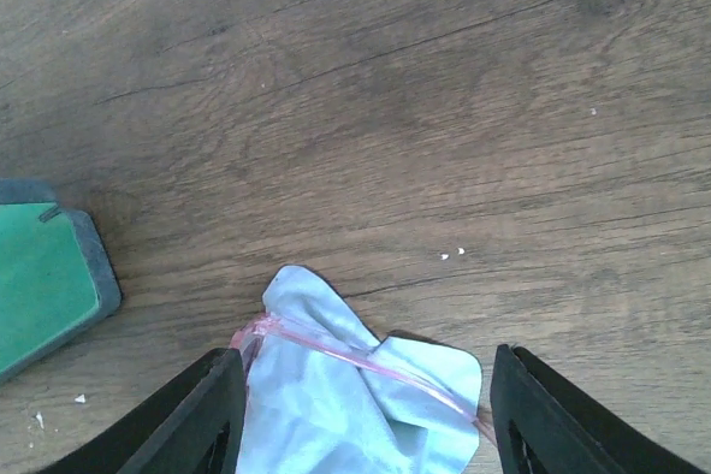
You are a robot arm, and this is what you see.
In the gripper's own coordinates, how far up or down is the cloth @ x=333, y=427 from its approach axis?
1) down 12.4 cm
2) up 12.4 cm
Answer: 1)
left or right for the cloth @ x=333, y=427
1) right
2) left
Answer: 2)
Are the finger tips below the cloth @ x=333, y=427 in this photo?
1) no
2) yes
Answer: 1)
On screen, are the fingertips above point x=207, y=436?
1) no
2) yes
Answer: 2)
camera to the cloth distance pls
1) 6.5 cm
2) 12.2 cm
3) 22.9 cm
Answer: 3)
